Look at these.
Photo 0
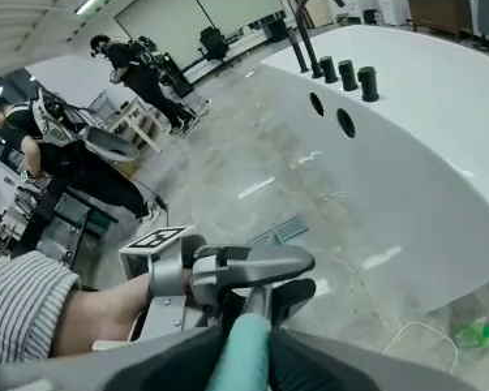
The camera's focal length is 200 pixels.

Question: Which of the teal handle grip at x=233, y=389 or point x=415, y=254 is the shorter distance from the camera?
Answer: the teal handle grip at x=233, y=389

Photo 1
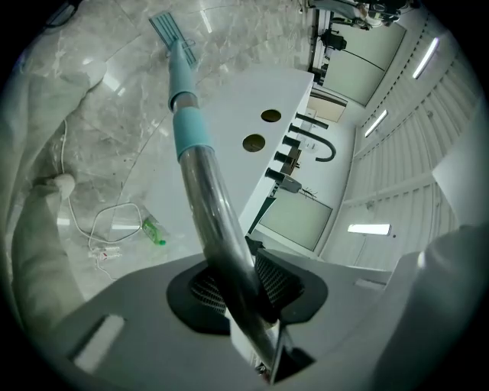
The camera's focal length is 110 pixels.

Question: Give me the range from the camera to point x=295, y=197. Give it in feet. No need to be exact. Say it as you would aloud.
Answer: twelve feet

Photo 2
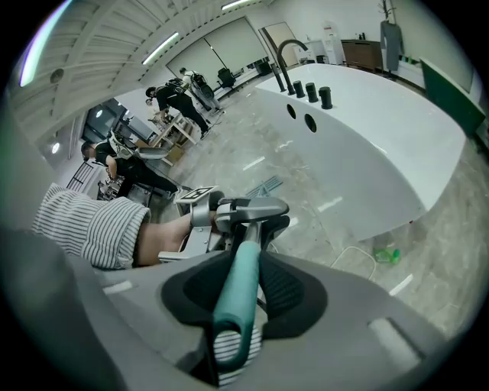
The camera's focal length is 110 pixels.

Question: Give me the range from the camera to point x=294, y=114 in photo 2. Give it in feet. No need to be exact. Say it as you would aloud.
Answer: two feet

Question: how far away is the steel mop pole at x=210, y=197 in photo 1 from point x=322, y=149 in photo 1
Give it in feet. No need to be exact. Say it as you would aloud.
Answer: sixteen feet

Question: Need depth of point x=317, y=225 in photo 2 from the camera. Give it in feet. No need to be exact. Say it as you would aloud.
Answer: two feet

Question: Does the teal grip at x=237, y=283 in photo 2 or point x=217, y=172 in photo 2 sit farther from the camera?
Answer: point x=217, y=172 in photo 2

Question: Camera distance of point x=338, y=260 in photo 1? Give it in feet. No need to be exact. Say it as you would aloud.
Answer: eight feet

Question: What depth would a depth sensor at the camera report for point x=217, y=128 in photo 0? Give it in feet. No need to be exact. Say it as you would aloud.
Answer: seven feet

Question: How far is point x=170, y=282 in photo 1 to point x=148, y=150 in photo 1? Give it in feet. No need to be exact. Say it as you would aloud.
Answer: two feet

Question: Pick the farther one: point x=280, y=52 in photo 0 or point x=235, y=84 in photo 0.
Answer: point x=235, y=84 in photo 0

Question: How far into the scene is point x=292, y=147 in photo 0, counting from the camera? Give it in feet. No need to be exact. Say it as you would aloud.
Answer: five feet

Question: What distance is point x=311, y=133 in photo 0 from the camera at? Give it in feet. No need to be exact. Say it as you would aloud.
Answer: three feet

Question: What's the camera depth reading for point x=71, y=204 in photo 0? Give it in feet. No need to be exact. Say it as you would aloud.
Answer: six feet

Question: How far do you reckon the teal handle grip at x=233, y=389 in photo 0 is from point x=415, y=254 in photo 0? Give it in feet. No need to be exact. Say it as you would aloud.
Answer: two feet

